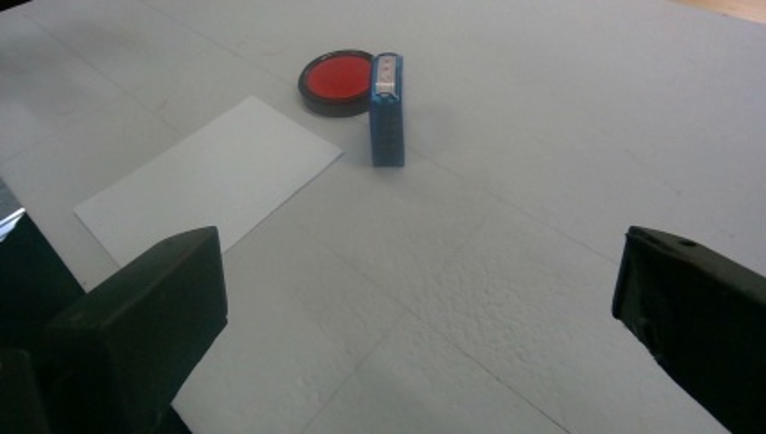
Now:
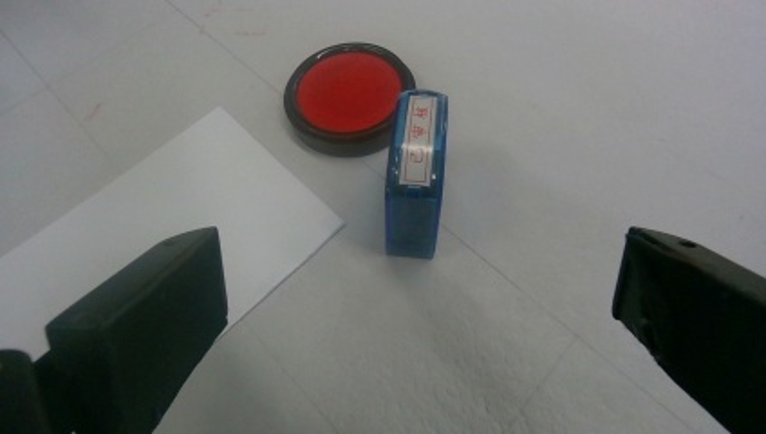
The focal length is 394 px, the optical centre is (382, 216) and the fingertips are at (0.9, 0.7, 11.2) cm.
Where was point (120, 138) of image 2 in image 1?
[182, 118]
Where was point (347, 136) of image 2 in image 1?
[343, 100]
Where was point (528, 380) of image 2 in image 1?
[469, 225]
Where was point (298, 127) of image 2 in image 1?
[309, 99]
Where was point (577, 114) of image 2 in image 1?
[497, 84]
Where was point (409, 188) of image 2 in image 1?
[381, 97]
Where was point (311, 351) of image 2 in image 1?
[326, 222]
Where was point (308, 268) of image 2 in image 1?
[320, 178]
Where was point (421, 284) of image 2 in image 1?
[397, 181]
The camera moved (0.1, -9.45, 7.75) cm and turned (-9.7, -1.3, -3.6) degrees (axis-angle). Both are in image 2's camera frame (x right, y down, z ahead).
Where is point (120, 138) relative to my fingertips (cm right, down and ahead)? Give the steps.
In image 1: (182, 118)
Lens distortion: small
With the camera's turn undone = (182, 118) rotated by (9.7, 1.3, 3.6) degrees = (190, 32)
Parallax in y = 32 - 138 = -106 px
Pixels from centre = 32 - 216 = -184 px
Depth = (focal length * move down - pixels from centre * move ahead) / parallax = (394 * (-9.45) - (-184) * 7.75) / (-106) = (-3723.3 - (-1426)) / (-106) = -2297.3 / (-106) = 21.7 cm
Right of the camera = (x - centre x) * depth / focal length = (120 - 382) * 21.7 / 394 = -14.4 cm
Down from the camera = (y - centre y) * depth / focal length = (138 - 216) * 21.7 / 394 = -4.3 cm
From the fingertips = (right, down, depth) - fingertips = (-14.4, -4.3, 21.7) - (0.9, 0.7, 11.2) = (-15.3, -5.0, 10.5) cm
Is that point where the fingertips would close? no
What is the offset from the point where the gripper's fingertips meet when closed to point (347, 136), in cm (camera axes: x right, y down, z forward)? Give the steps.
In image 1: (343, 100)
Lens distortion: small
With the camera's turn undone = (343, 100) rotated by (9.7, 1.3, 3.6) degrees = (360, 21)
Parallax in y = 21 - 136 = -115 px
Pixels from centre = 21 - 216 = -195 px
Depth = (focal length * move down - pixels from centre * move ahead) / parallax = (394 * (-9.45) - (-195) * 7.75) / (-115) = (-3723.3 - (-1511.25)) / (-115) = -2212.05 / (-115) = 19.2 cm
Right of the camera = (x - centre x) * depth / focal length = (347 - 382) * 19.2 / 394 = -1.7 cm
Down from the camera = (y - centre y) * depth / focal length = (136 - 216) * 19.2 / 394 = -3.9 cm
From the fingertips = (right, down, depth) - fingertips = (-1.7, -3.9, 19.2) - (0.9, 0.7, 11.2) = (-2.6, -4.6, 8.0) cm
Is that point where the fingertips would close? no
